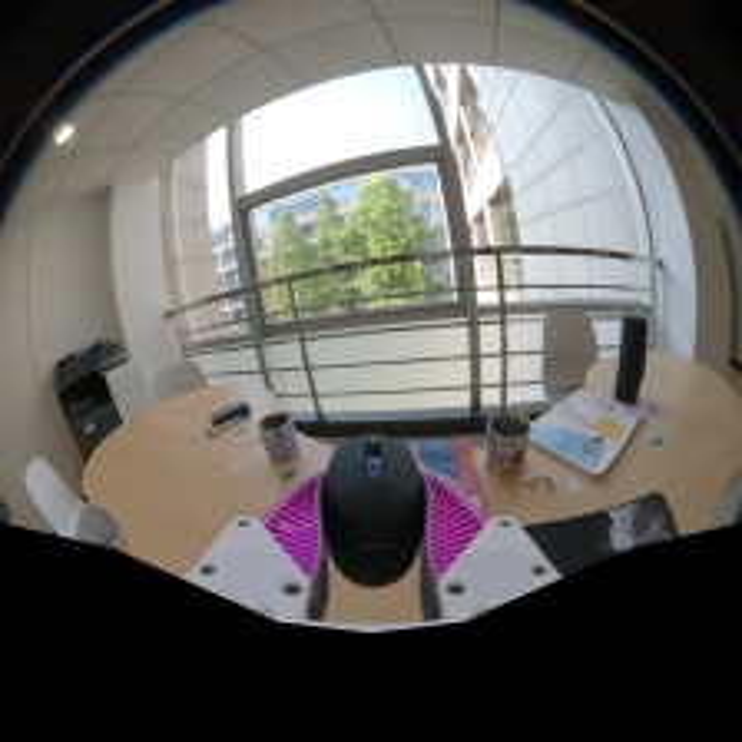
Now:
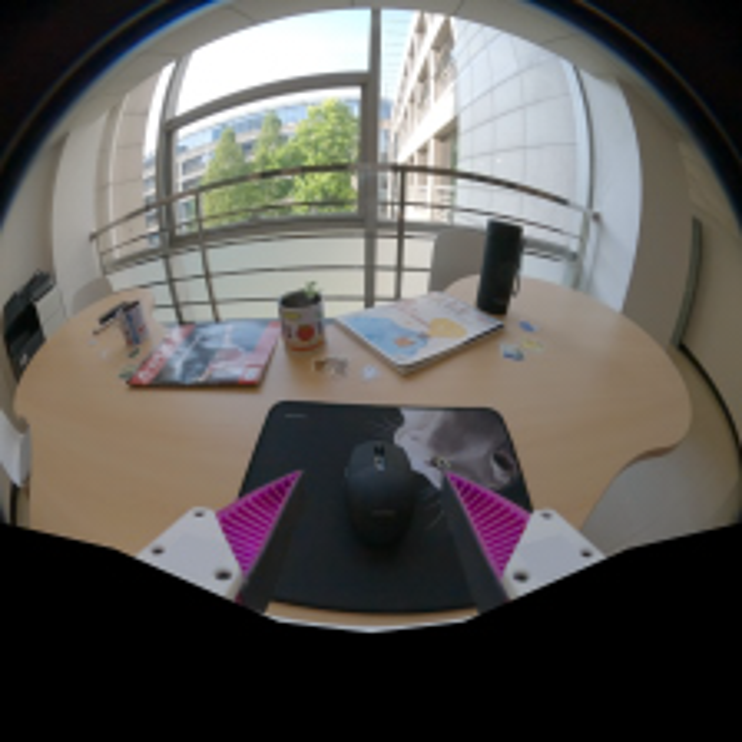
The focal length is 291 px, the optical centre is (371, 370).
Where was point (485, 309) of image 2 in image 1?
[623, 400]
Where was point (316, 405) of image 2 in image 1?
[548, 525]
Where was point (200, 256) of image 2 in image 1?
[298, 348]
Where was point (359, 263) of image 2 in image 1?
[464, 352]
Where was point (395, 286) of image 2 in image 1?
[502, 372]
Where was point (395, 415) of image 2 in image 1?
[606, 517]
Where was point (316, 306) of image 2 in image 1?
[526, 434]
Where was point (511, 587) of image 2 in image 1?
on the gripper
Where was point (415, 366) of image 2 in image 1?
[606, 472]
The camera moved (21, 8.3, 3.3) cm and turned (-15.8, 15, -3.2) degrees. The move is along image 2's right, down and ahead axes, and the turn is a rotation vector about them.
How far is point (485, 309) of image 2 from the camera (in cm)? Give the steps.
Same point in image 1: (623, 400)
Lens distortion: too large to triangulate
Depth: about 61.0 cm
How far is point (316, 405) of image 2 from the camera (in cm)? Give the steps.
Same point in image 1: (548, 525)
Lens distortion: too large to triangulate
Depth: about 36.0 cm
